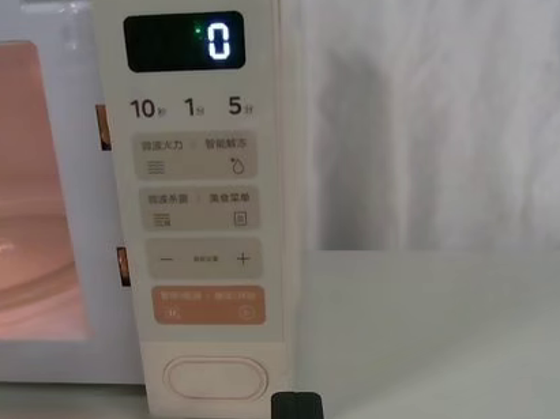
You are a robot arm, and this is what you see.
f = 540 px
### distance camera the surface at (142, 37)
around 234 mm

### Please report the distance between the lens and the surface at (248, 119).
around 244 mm

### how far apart the surface at (248, 119) and the surface at (221, 410)
around 166 mm

### What's the depth of the surface at (387, 65) in this frame?
around 563 mm

### Is the surface at (305, 64) farther from the camera than the surface at (221, 410), or is it the other way around?
the surface at (305, 64)

